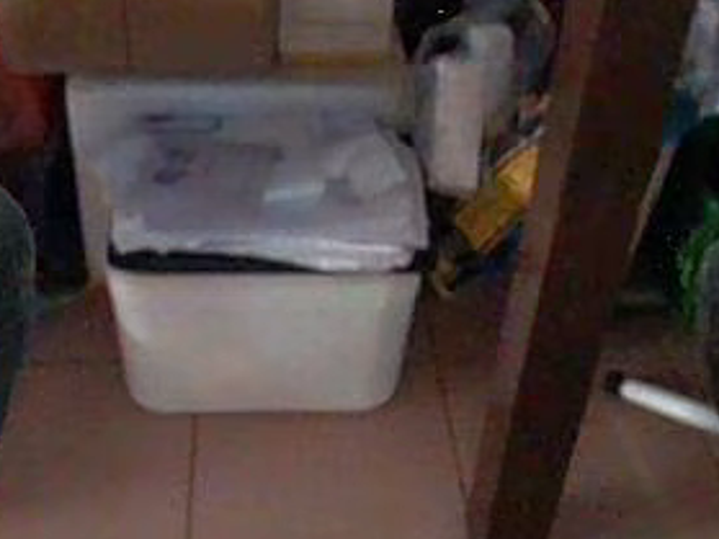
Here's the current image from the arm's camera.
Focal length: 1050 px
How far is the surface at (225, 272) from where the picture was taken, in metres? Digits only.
1.004
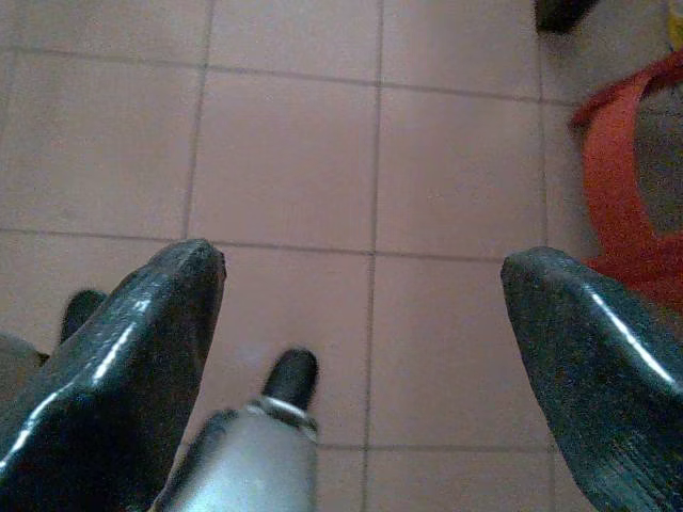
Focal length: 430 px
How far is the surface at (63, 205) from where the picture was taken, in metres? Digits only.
0.667
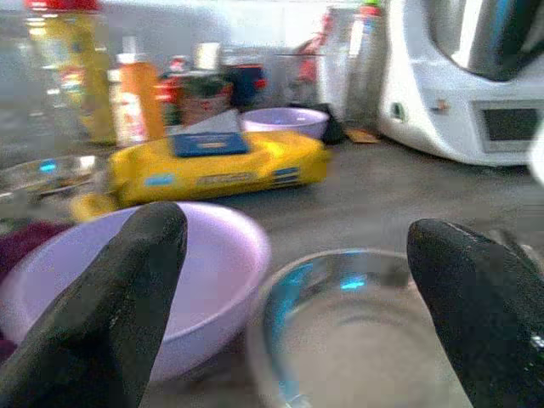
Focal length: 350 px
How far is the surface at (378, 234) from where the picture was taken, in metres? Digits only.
0.342
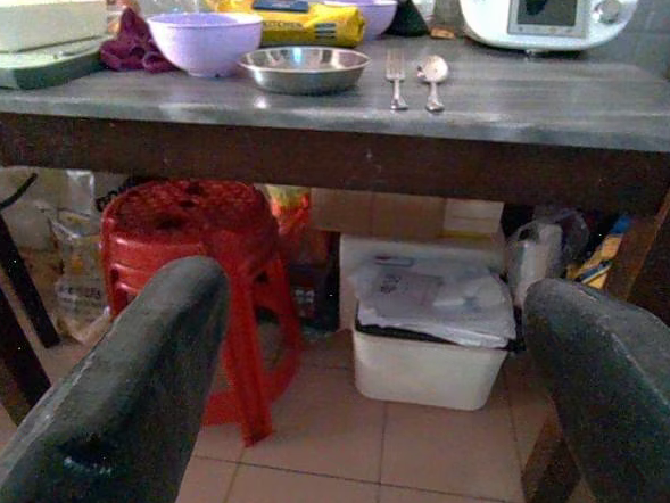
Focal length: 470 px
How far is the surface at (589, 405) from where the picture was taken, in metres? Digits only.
0.075
